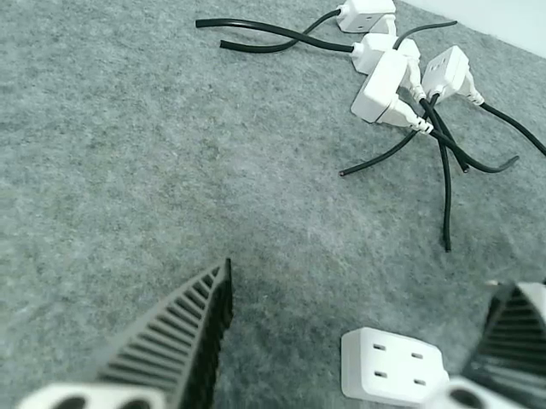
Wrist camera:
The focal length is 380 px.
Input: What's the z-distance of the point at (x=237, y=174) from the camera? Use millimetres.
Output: approximately 223 millimetres
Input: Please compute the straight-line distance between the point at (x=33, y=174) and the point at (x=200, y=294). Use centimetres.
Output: approximately 12.0 centimetres
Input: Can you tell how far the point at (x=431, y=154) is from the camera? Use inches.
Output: approximately 11.9 inches
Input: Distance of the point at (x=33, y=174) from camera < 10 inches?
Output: yep
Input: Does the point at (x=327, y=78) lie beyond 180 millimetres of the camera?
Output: yep
